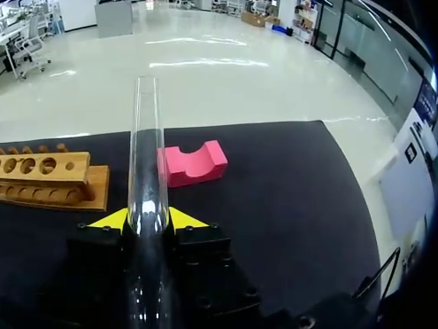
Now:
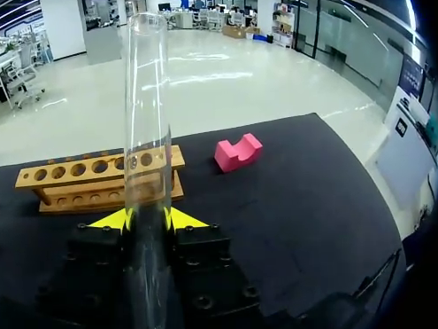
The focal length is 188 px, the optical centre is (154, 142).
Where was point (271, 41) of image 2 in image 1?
[290, 34]
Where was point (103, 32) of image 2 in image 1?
[116, 6]
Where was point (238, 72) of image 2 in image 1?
[251, 60]
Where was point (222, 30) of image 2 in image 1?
[241, 16]
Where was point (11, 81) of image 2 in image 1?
[18, 51]
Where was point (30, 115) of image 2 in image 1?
[34, 86]
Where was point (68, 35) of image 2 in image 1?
[81, 8]
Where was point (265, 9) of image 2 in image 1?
[288, 1]
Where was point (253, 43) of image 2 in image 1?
[272, 33]
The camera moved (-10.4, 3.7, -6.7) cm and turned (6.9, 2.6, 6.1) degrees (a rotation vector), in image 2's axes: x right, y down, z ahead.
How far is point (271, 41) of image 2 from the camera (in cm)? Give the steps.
Same point in image 1: (290, 34)
Lens distortion: too large to triangulate
Depth ≈ 444.1 cm
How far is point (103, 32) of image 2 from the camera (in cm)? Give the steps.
Same point in image 1: (116, 6)
Lens distortion: too large to triangulate
Depth ≈ 315.8 cm
